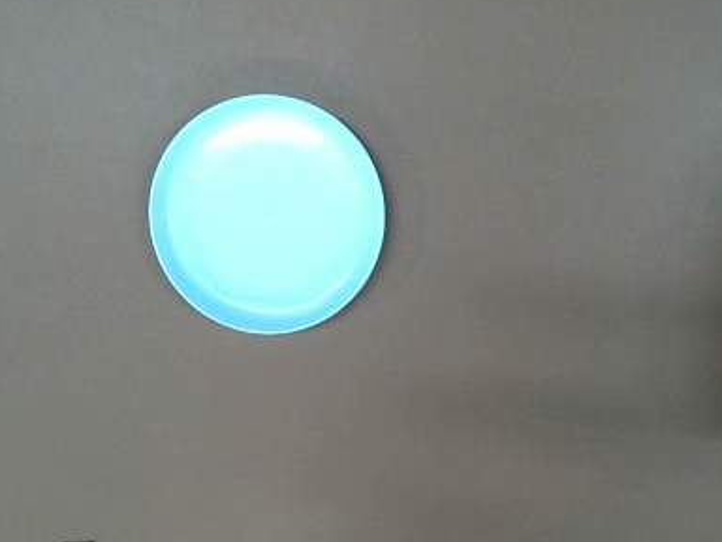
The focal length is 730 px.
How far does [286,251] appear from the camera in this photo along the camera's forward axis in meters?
0.585

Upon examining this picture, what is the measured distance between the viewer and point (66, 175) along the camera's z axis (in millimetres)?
592

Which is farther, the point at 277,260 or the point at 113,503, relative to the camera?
the point at 113,503

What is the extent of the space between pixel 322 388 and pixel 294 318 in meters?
0.066

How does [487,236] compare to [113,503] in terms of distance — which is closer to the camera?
[487,236]

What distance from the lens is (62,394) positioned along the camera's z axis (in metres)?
0.615

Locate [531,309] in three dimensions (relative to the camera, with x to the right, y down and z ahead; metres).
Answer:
(0.137, 0.031, 0.586)

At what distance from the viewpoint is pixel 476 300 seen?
0.588 m

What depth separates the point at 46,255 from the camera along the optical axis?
0.601m

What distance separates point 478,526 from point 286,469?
0.561ft

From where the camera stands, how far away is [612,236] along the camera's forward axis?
0.576 meters

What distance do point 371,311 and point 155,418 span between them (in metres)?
0.207

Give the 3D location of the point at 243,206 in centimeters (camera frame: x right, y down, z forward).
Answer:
(-9.3, -5.1, 58.2)

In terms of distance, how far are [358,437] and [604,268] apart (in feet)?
0.798

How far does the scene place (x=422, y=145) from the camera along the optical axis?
57.5cm

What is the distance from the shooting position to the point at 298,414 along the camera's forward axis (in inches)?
23.91

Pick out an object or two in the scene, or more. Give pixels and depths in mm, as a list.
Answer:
- light blue plate [267,213]: 582 mm
